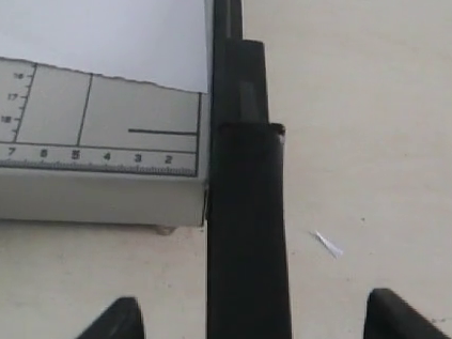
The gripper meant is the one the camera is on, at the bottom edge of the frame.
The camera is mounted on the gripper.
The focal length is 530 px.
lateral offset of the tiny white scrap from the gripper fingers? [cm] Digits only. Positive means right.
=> +3.3
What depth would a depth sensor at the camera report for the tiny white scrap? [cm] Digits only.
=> 21.3
